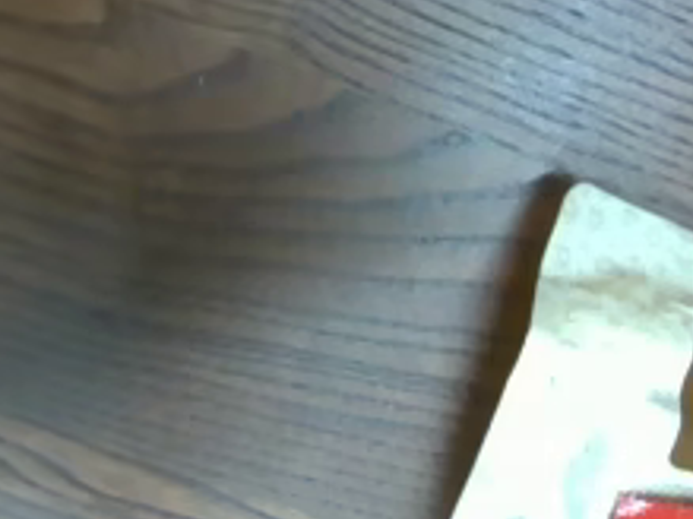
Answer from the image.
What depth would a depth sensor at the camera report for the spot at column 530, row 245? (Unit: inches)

11 in

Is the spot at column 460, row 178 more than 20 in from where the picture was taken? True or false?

False

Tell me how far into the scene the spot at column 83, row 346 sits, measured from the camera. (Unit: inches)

11 in

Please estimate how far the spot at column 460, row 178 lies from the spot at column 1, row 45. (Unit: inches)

5 in

